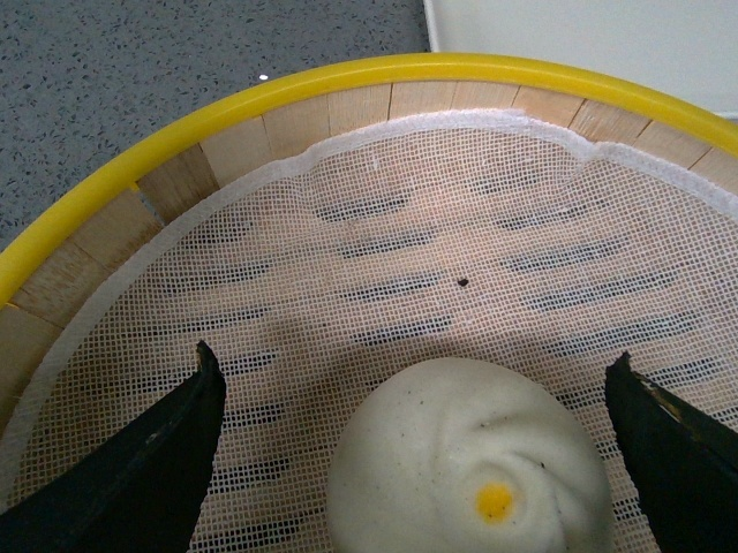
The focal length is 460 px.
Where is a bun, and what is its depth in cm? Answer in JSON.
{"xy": [467, 460], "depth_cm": 8.1}
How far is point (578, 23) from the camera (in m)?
0.225
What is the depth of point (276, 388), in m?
0.116
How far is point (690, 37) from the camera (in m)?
0.225
